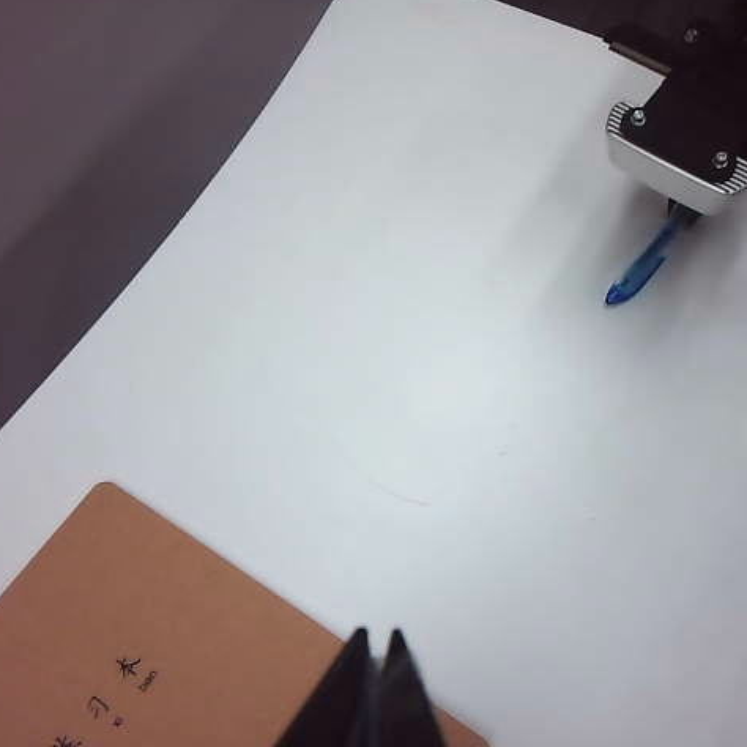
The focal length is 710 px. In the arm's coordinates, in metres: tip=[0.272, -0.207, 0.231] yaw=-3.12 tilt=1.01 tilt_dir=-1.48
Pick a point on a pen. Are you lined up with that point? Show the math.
Pen: at (637, 271)
Where the gripper would land if lowered straight down: (482, 736)
Offset right in the image ≈ 0.097 m
Offset up in the image ≈ 0.255 m
Image right, in the arm's axes = (cos(yaw), sin(yaw)) = (cos(-3.12), sin(-3.12)) = (-1.000, -0.022)
Image up, in the arm's axes = (-sin(yaw), cos(yaw)) = (0.022, -1.000)
Move = offset right × image right + offset up × image up = 0.097 × (-1.000, -0.022) + 0.255 × (0.022, -1.000) = (-0.091, -0.257) m
New position = tip + move = (0.272, -0.207) + (-0.091, -0.257) = (0.181, -0.464) m
Distance to move = √((-0.091)² + (-0.257)²) = 0.273 m
Lined up (within 0.02 m)? 0.273 ≥ 0.02, so no
